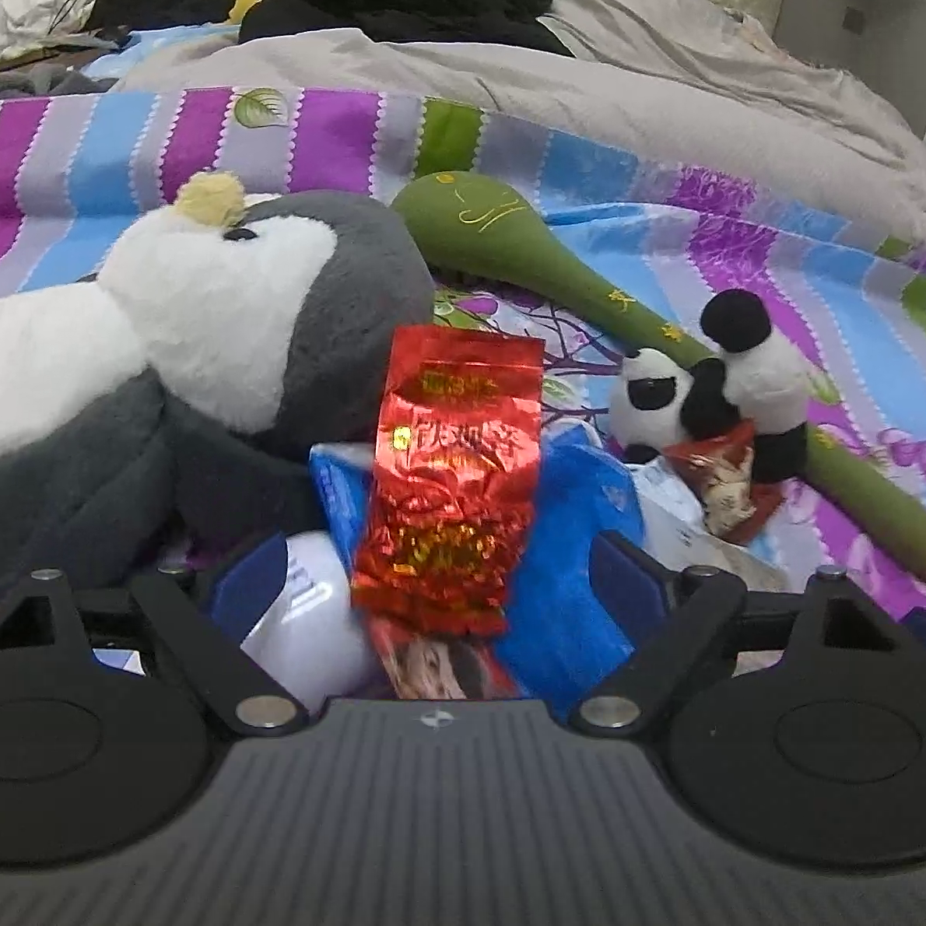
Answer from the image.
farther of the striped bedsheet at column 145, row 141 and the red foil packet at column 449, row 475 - the striped bedsheet
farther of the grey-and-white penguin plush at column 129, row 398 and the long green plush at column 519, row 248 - the long green plush
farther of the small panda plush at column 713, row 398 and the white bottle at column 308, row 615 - the small panda plush
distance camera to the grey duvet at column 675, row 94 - 48.0 cm
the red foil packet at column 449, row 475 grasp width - 4.8 cm
